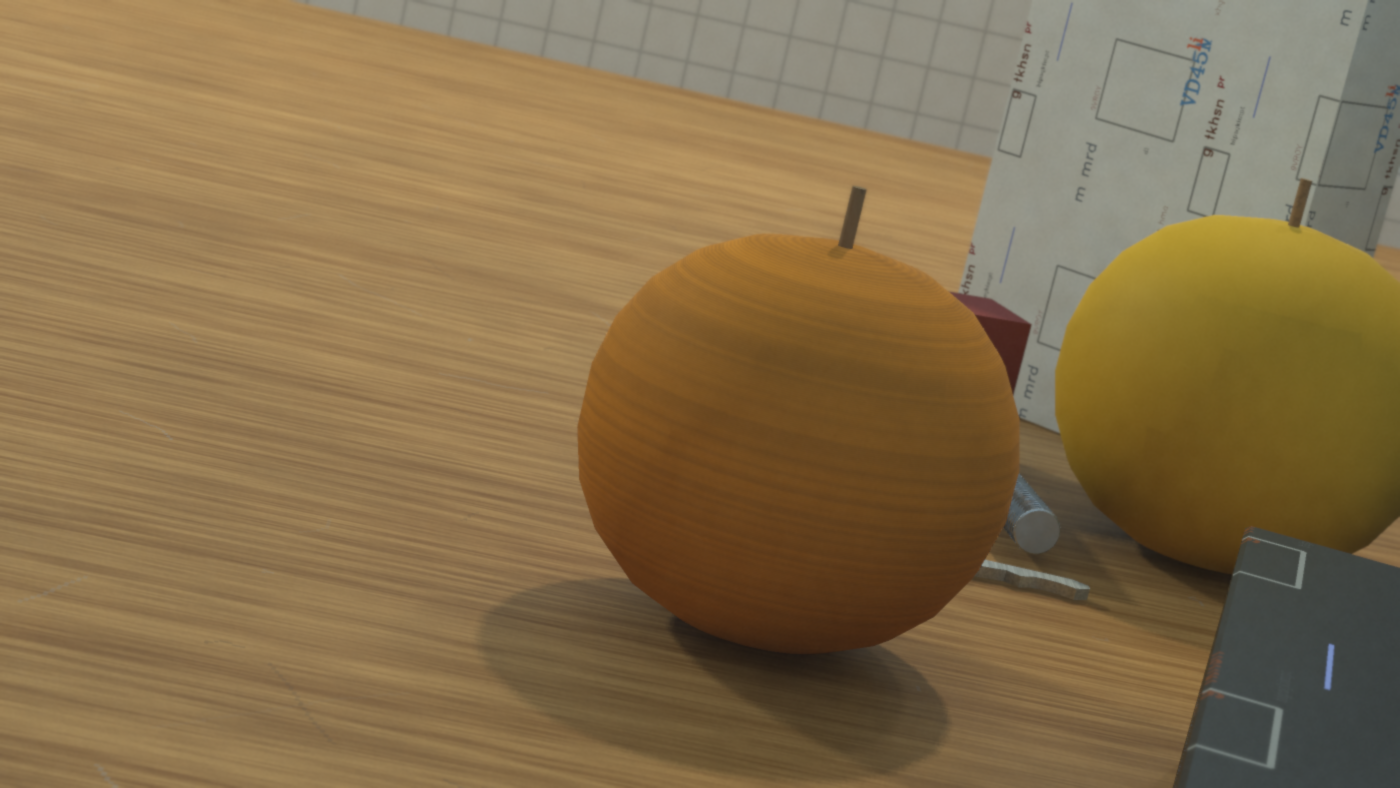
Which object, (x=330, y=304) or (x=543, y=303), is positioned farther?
(x=543, y=303)

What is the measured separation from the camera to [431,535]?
482mm

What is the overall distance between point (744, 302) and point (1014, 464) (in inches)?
2.16

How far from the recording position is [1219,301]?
55.3cm

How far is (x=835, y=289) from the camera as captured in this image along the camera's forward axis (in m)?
0.437

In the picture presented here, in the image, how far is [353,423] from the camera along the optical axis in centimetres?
54.4

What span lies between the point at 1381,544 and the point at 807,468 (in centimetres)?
27.1

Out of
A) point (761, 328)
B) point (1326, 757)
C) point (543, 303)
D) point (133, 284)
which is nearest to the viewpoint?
point (1326, 757)

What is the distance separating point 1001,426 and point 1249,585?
2.24 inches

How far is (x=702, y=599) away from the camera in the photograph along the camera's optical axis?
440mm

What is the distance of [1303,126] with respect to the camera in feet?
2.109

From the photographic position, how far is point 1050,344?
690mm

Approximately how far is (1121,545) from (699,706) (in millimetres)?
190

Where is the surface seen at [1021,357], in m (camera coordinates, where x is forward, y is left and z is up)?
(0.624, -0.074, 0.008)

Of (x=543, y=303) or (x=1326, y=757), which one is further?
(x=543, y=303)

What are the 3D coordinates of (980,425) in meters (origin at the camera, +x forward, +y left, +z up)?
(0.438, -0.045, -0.005)

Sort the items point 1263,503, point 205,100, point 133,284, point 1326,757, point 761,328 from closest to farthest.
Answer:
point 1326,757, point 761,328, point 1263,503, point 133,284, point 205,100

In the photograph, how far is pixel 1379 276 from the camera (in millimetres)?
567

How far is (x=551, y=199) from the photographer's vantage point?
0.868 m

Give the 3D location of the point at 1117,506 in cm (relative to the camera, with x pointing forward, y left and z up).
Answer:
(57.3, -8.8, -2.4)

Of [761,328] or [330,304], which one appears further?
[330,304]

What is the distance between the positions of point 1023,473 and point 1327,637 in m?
0.255

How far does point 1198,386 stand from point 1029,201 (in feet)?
0.500
